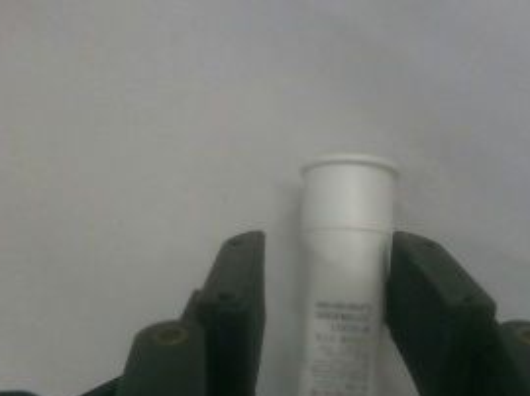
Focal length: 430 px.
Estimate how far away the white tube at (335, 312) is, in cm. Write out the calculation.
Real size: about 1.9 cm
Opposite edges: (303, 311), (381, 314)
Size in pixels = sqrt((381 - 303)^2 + (314 - 311)^2) = 78 px
Distance from the camera = focal length * real size / size in pixels = 430 * 1.9 / 78 = 10.5 cm
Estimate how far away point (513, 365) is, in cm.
6.1
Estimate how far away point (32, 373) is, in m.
0.129
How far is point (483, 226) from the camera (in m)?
0.125
